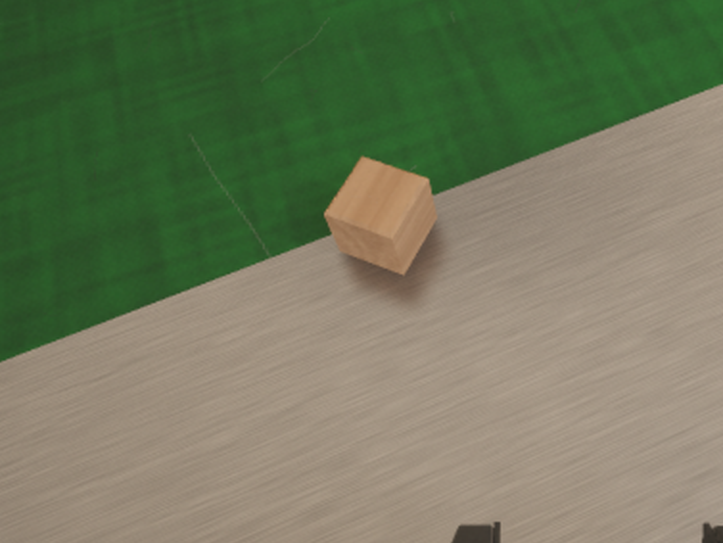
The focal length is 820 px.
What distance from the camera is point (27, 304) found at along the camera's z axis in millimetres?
237

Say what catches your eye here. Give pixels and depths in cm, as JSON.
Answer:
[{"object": "cube", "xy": [382, 215], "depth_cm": 20.2}]

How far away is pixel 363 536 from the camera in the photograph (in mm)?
183

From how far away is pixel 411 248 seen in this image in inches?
8.34

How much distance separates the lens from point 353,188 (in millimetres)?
208

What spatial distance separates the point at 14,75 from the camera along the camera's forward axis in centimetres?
28.5

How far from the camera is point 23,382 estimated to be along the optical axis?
0.730 ft

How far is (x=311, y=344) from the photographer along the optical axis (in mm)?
211
